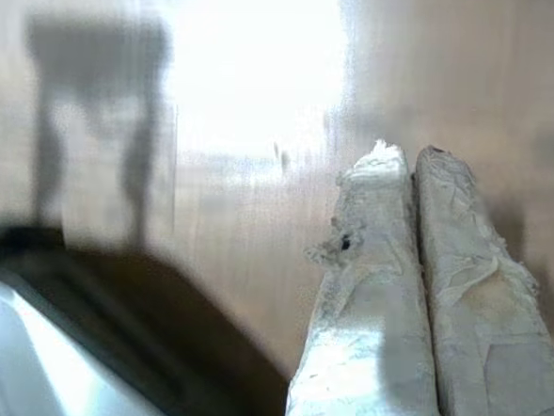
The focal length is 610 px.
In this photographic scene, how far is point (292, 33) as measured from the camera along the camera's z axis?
605 millimetres

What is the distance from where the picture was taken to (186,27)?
2.031 ft

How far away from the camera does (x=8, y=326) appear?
38.8cm

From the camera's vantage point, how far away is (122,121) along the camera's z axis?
2.096 ft

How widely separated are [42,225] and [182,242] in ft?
0.480

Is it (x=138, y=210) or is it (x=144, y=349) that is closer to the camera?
(x=144, y=349)

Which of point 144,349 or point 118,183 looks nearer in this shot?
point 144,349

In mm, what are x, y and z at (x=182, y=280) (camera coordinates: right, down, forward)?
(-96, 75, 652)

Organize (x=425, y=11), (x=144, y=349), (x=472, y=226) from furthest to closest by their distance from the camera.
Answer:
(x=425, y=11) → (x=144, y=349) → (x=472, y=226)

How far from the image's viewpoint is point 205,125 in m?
0.628

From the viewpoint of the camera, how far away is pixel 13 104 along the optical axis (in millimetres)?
652

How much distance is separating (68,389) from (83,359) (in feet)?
0.075

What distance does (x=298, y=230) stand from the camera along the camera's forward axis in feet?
2.057

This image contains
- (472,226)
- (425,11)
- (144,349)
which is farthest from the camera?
(425,11)

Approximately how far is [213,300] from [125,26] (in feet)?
0.951

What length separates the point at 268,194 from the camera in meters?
0.627

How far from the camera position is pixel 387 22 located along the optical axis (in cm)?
59.1

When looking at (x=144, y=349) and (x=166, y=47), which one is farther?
(x=166, y=47)

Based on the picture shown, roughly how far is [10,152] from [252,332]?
0.308 m

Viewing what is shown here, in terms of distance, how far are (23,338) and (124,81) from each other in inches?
12.57

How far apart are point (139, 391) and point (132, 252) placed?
277 millimetres

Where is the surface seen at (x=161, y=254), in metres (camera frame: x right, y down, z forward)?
(-0.117, 0.048, 0.651)

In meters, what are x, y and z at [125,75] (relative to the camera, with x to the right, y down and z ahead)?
(-0.149, -0.132, 0.633)
